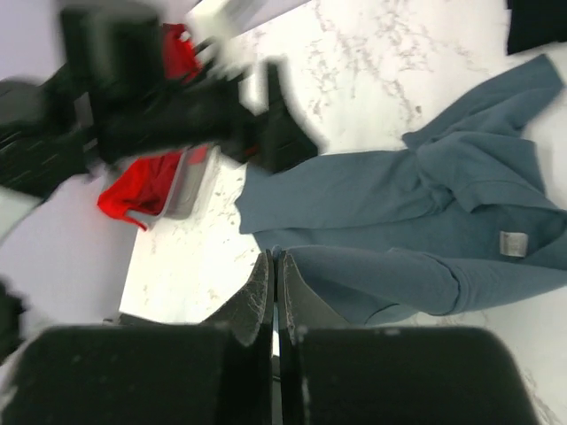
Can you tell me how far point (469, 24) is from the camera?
0.495 meters

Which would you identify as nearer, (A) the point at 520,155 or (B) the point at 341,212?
(A) the point at 520,155

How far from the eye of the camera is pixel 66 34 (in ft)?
0.709

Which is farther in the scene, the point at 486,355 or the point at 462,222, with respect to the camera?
the point at 462,222

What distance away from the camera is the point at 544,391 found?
13.48 inches

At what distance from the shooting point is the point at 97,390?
3.0cm

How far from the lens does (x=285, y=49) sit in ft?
2.396

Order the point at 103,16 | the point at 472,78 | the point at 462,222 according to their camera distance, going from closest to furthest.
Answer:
the point at 103,16 < the point at 462,222 < the point at 472,78

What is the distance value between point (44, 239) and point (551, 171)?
0.937 m

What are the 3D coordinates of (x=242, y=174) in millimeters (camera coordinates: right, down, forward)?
(-80, -78, 704)

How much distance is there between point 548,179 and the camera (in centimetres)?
38.7

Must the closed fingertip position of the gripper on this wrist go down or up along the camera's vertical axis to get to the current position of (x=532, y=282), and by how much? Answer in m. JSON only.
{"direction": "down", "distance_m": 0.045}

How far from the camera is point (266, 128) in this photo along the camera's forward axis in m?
0.309

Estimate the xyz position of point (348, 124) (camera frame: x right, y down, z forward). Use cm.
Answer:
(11.1, -14.8, 57.6)

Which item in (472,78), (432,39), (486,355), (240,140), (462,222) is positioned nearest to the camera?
(486,355)

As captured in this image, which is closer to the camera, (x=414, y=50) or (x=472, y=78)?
(x=472, y=78)

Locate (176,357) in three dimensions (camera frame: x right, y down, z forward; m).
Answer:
(-0.010, 0.014, 0.032)

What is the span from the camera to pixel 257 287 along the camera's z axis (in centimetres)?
10.4

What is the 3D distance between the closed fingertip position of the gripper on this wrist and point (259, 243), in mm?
481

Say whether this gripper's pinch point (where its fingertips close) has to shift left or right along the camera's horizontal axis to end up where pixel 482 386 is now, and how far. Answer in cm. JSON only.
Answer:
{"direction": "right", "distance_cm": 2.0}

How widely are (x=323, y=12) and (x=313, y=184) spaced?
0.369m

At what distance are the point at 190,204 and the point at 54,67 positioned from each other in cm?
45.9

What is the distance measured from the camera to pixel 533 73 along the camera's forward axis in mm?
425

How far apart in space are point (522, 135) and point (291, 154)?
0.950ft

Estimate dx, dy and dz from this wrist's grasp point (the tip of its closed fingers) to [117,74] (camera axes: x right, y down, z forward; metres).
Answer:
(-0.110, -0.115, 0.084)

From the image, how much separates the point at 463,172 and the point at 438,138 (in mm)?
71

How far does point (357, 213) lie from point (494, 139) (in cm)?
20.5
